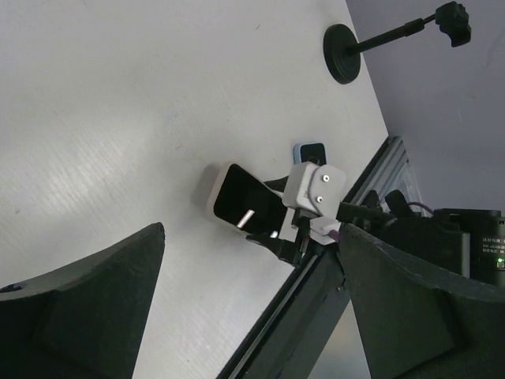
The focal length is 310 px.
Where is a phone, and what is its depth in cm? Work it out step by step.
Pixel: (241, 201)
Endpoints: (234, 228), (261, 181)
Size in the image = sqrt((261 - 234)**2 + (228 - 181)**2) = 54 px
Actual size ~ 7.5 cm
Distance from the camera = focal length * actual size / size in the image = 310 * 7.5 / 54 = 43.1 cm
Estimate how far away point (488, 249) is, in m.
0.265
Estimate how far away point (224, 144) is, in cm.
41.4
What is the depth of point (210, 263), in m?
0.396
